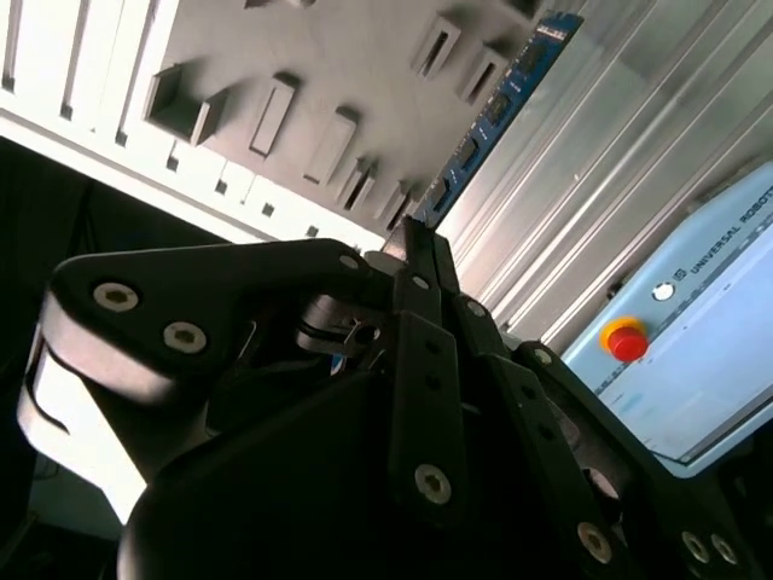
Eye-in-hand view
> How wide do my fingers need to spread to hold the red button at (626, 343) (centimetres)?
3.0
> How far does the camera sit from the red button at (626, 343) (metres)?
0.383
